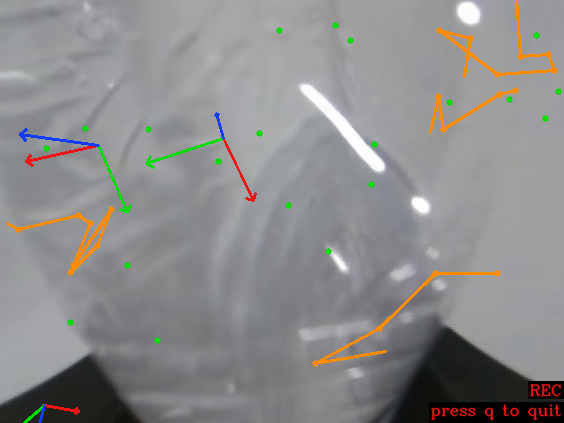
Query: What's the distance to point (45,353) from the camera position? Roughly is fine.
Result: About 30 cm
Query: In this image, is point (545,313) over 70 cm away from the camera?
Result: No
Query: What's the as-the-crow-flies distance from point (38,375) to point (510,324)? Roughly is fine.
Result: About 32 cm
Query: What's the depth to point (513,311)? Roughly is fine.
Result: About 28 cm
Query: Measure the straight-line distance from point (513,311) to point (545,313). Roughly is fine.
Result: About 2 cm
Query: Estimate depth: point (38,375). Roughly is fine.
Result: About 30 cm
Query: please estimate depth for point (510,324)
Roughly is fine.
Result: About 28 cm
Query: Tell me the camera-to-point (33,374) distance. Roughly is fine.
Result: About 30 cm
